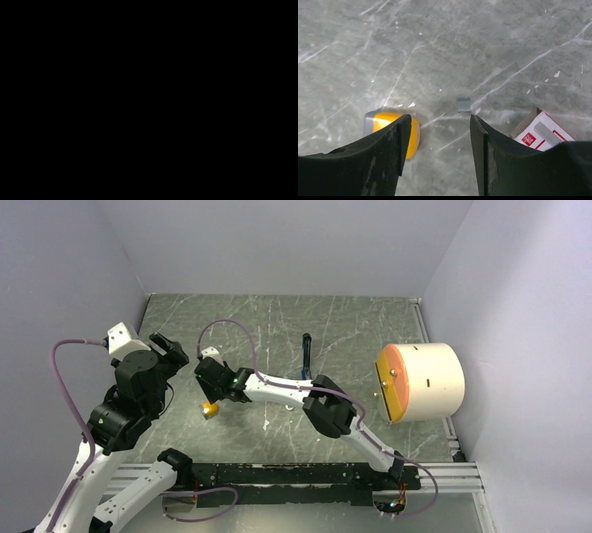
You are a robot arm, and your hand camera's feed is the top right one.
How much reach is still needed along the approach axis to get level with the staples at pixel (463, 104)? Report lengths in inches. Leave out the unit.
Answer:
1.1
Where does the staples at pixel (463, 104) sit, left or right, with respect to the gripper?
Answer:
right
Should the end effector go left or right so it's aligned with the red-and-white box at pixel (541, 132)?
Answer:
right
